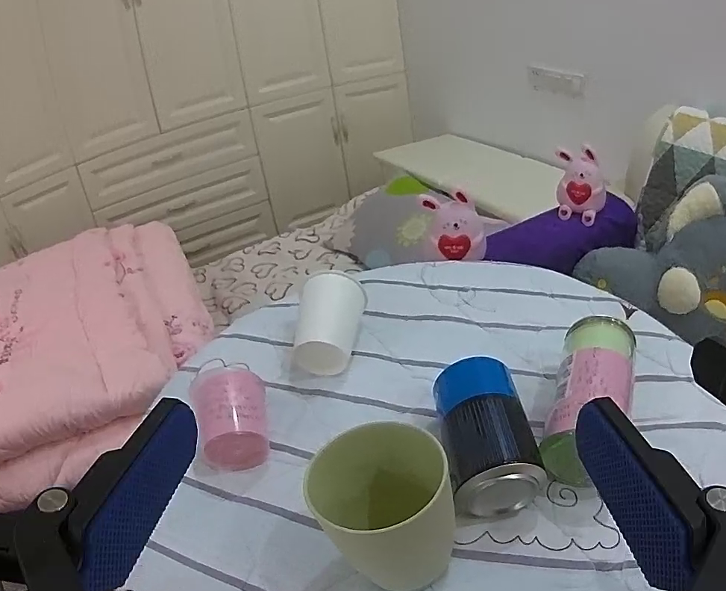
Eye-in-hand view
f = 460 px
Operator: For this image, is the point at <214, 157> less than 8 feet away from the camera?
Robot: Yes.
Operator: Please tell me the depth of the point at <21, 245> as seen from the camera. Answer in a sentence.
Robot: It's 5.2 feet away.
Operator: Check whether the distance from the camera to the point at <659, 332> is below 0.7 feet.
Robot: No.
Operator: Say how much deeper the point at <480, 137> sits than the point at <527, 211>. Tell me briefly.
Robot: Around 1.8 feet, I think.
Operator: I'm trying to tell which is farther from the camera, the point at <363, 356> or the point at <344, 131>. Tell me briefly.
Robot: The point at <344, 131>, by depth.
Operator: If I drew a straight line from the point at <527, 211> to the point at <659, 332>, how long would it be? Tell me briefly.
Robot: About 2.8 feet, straight-line.
